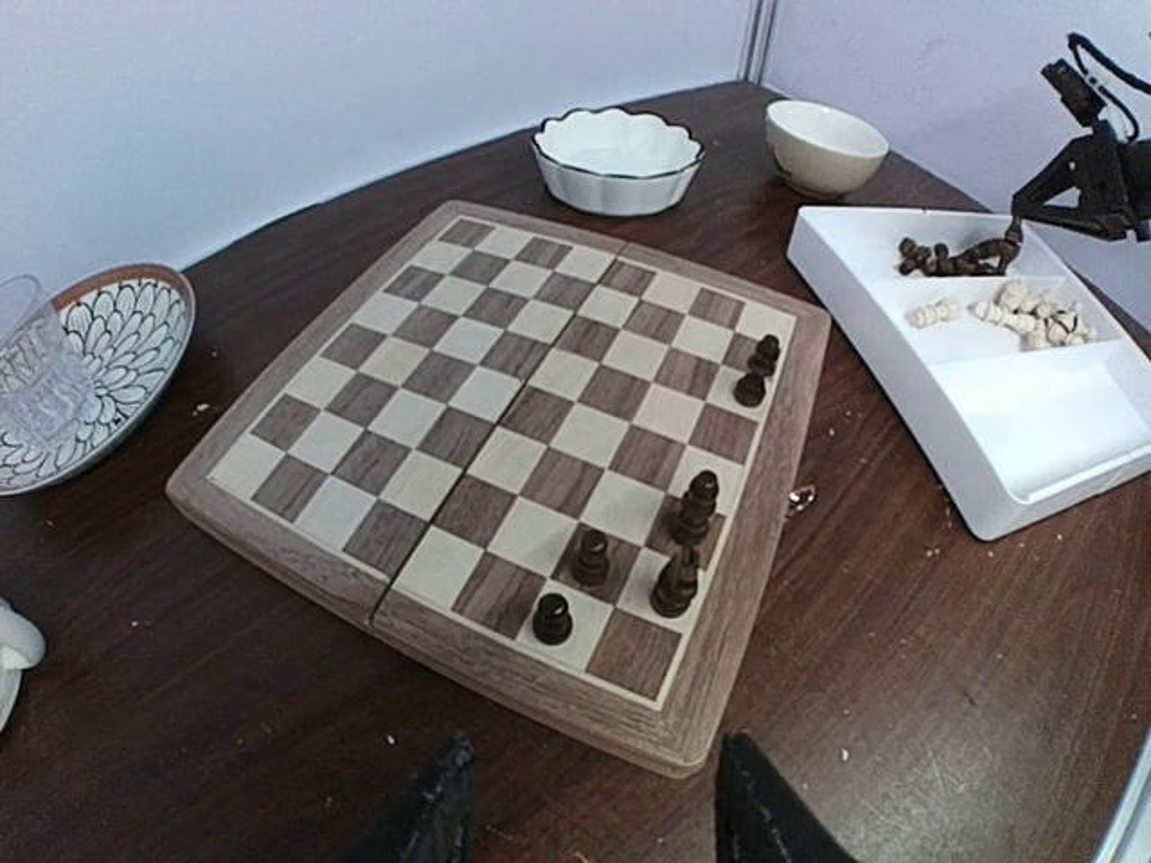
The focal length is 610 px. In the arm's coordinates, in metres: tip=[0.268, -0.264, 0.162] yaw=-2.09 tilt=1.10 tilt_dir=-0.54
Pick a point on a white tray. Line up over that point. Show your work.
White tray: at (1033, 432)
Where the gripper would land: (580, 819)
Error right in the picture ≈ 0.307 m
Error up in the picture ≈ 0.210 m
Picture right, in the arm's axes = (cos(yaw), sin(yaw)) = (cos(-2.09), sin(-2.09)) = (-0.496, -0.868)
Picture up, in the arm's axes = (-sin(yaw), cos(yaw)) = (0.868, -0.496)
Move = error right * picture right + error up * picture up = 0.307 * (-0.496, -0.868) + 0.210 * (0.868, -0.496) = (0.030, -0.371) m
Target = tip + move = (0.268, -0.264) + (0.030, -0.371) = (0.298, -0.635) m
Distance to move = sqrt(0.030^2 + (-0.371)^2) = 0.372 m
Lined up already (within 0.02 m)? 0.372 >= 0.02, so no
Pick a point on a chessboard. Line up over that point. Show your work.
Chessboard: at (464, 459)
Where the gripper would land: (580, 819)
Error right in the picture ≈ -0.058 m
Error up in the picture ≈ 0.154 m
Picture right, in the arm's axes = (cos(yaw), sin(yaw)) = (cos(-2.09), sin(-2.09)) = (-0.496, -0.868)
Picture up, in the arm's axes = (-sin(yaw), cos(yaw)) = (0.868, -0.496)
Move = error right * picture right + error up * picture up = -0.058 * (-0.496, -0.868) + 0.154 * (0.868, -0.496) = (0.162, -0.026) m
Target = tip + move = (0.268, -0.264) + (0.162, -0.026) = (0.430, -0.290) m
Distance to move = sqrt(0.162^2 + (-0.026)^2) = 0.164 m
Lined up already (within 0.02 m)? 0.164 >= 0.02, so no
